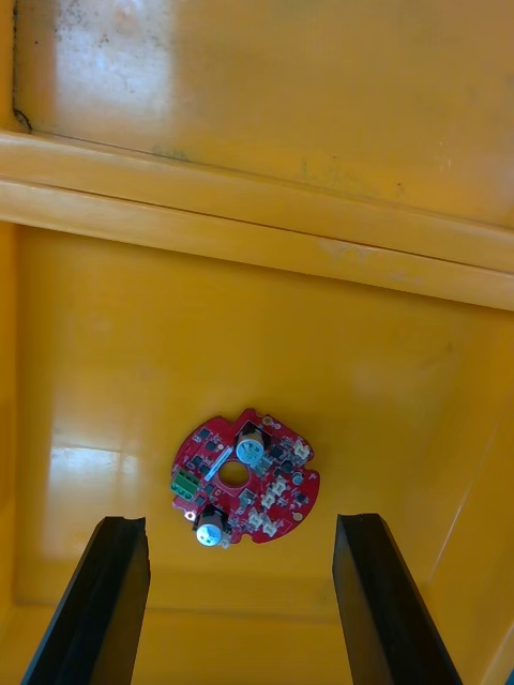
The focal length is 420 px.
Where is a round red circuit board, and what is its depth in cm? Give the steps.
Pixel: (244, 478)
Endpoints: (187, 440), (302, 521)
Size in the image = √((302 - 187)² + (521 - 440)²) = 141 px
True size ≈ 9.1 cm
Depth = focal length · true size / size in the image = 420 · 9.1 / 141 = 27.1 cm
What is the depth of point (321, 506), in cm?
28.5
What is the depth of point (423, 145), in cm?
21.5
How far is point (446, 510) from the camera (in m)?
0.29
